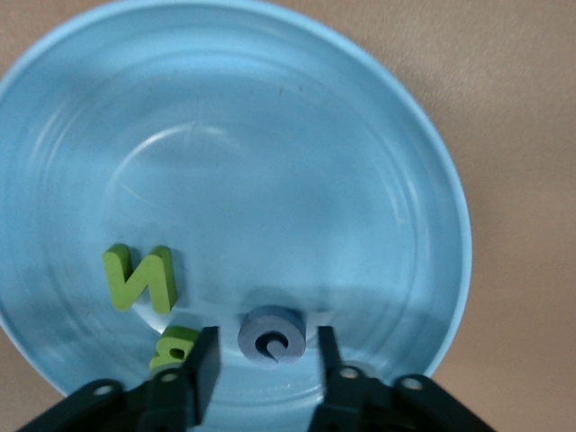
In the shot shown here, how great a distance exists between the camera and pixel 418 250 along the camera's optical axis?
0.455 feet

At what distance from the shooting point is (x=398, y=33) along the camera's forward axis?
0.125 m

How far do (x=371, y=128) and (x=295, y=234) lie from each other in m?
0.054

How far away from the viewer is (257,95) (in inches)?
5.18

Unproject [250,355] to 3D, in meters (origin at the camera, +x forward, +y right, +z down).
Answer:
(0.167, -0.019, 0.066)

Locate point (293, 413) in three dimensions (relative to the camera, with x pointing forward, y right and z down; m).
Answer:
(0.170, 0.002, 0.097)

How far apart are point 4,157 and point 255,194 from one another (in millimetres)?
97

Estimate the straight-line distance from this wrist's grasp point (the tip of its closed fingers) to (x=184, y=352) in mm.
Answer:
44

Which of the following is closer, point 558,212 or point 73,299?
point 558,212

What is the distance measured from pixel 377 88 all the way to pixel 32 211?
149 mm

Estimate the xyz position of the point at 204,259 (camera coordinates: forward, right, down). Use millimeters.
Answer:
(158, -39, 19)

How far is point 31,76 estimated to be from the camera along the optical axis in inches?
4.65

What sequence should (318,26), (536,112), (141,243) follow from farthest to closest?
(141,243), (536,112), (318,26)

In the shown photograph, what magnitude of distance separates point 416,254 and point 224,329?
96 mm

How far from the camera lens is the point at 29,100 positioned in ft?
0.407

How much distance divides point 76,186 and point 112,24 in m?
0.071

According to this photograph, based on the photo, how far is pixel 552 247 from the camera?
0.146 m

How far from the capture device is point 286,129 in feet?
0.444

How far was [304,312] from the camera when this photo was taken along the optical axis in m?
0.162

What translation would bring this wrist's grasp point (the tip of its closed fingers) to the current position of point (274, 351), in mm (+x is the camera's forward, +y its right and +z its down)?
(1, 4, 4)

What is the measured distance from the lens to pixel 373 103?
0.393 ft

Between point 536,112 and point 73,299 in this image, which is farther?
point 73,299

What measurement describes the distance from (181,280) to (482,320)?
5.58 inches

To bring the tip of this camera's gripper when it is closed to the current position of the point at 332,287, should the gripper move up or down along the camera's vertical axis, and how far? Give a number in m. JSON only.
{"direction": "up", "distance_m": 0.028}

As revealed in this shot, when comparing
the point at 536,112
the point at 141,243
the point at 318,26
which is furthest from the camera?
the point at 141,243

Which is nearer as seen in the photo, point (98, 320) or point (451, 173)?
point (451, 173)

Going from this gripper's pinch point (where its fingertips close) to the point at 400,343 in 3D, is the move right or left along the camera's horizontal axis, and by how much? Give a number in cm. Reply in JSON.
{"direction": "right", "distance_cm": 5.9}
